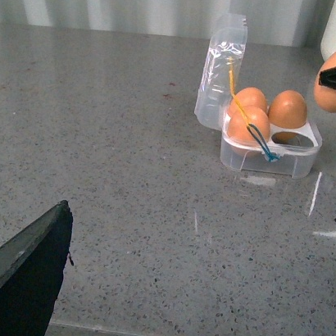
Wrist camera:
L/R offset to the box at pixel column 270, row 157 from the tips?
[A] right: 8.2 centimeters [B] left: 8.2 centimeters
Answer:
[A] right: 8.2 centimeters
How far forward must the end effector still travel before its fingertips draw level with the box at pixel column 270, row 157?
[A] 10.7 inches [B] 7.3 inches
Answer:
[B] 7.3 inches
